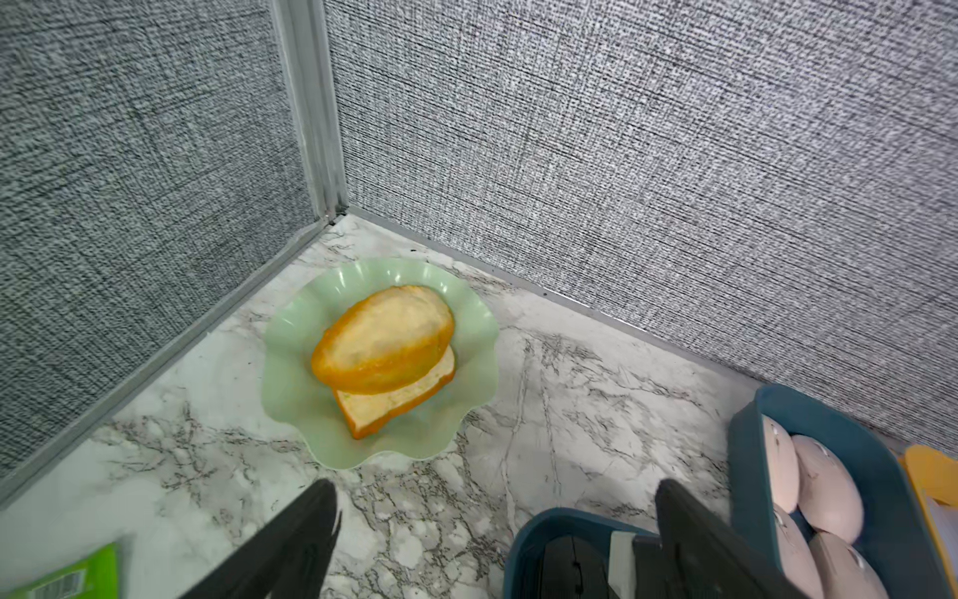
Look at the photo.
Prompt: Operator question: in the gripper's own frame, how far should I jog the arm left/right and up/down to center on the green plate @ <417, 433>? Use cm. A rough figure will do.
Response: The in-plane displacement from the gripper axis to the green plate @ <417, 433> amounts to 7 centimetres to the left and 16 centimetres down.

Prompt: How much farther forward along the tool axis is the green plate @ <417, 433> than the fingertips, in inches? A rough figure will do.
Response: Around 7 inches to go.

